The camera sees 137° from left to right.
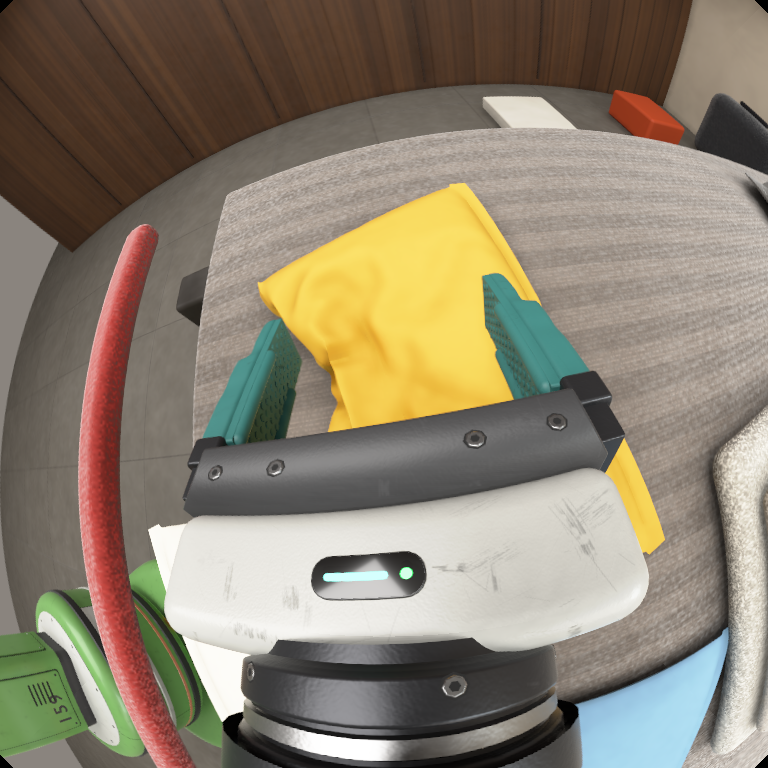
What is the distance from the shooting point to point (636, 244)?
259 millimetres

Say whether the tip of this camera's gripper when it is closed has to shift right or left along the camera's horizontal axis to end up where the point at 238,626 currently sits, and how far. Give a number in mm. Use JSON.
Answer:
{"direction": "left", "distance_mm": 26}

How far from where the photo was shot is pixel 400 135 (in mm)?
1118

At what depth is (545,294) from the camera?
0.858 ft

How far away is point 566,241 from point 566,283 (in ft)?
0.186

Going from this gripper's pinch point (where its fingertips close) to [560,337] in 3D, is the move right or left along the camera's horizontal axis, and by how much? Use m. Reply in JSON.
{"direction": "right", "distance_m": 0.056}

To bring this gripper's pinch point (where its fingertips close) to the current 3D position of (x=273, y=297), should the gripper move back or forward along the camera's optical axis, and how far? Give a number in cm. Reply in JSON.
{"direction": "forward", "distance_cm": 12.4}

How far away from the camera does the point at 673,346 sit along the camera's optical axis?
22.2 centimetres

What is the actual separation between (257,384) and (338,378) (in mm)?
117

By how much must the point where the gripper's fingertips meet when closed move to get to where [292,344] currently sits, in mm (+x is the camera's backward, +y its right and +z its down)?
(-5, -46, 11)

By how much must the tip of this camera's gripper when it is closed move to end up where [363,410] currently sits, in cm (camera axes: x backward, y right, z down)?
(-7.6, -1.5, 4.9)

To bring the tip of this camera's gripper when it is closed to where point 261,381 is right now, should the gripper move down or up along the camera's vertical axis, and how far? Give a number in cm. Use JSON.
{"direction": "down", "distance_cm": 3.0}

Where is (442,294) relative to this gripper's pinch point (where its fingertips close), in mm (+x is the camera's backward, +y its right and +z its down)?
(-81, 43, -36)

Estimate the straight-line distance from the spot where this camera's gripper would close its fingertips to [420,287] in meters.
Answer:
0.099

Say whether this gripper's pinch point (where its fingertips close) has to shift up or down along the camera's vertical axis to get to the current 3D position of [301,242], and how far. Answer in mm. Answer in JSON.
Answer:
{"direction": "up", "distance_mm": 129}

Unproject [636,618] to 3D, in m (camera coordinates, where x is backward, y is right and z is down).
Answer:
(-0.161, 0.217, 0.201)

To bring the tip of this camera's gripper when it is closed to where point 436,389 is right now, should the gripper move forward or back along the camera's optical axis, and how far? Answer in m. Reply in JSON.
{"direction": "forward", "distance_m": 0.069}

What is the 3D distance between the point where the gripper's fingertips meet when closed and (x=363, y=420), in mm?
93

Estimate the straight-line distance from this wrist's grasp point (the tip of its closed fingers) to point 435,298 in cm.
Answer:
9.7

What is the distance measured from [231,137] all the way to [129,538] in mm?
2090
